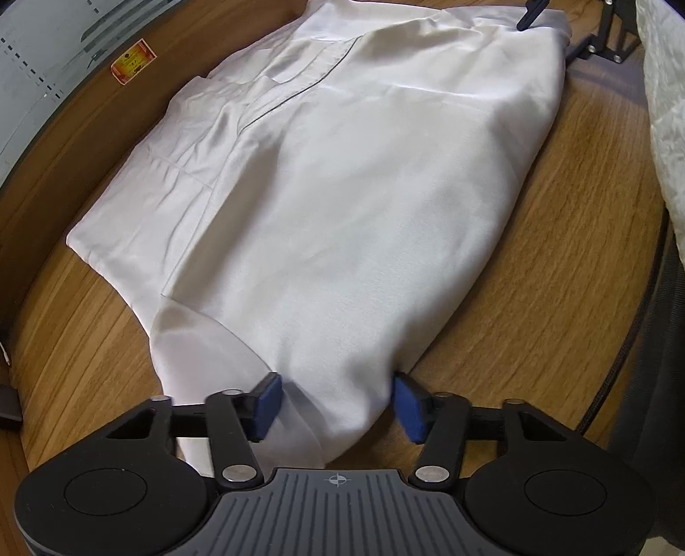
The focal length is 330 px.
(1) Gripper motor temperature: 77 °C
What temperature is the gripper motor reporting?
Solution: The gripper motor is reporting 77 °C.
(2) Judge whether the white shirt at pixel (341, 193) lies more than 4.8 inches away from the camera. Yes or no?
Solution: Yes
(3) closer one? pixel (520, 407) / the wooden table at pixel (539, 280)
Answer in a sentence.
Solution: Out of pixel (520, 407) and the wooden table at pixel (539, 280), closest to the camera is pixel (520, 407).
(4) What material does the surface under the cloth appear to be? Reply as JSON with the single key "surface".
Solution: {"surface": "wood"}
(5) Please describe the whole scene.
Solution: A pale piece of fabric with visible seams is spread over a brown, wood-grained surface. A dark gripper with two fingers reaches in from the bottom edge, close to the fabric. Part of another dark device shows at the top right, and there is a small red and yellow sticker near the top left.
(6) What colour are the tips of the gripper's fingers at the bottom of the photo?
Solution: The tips of the gripper's fingers are dark blue.
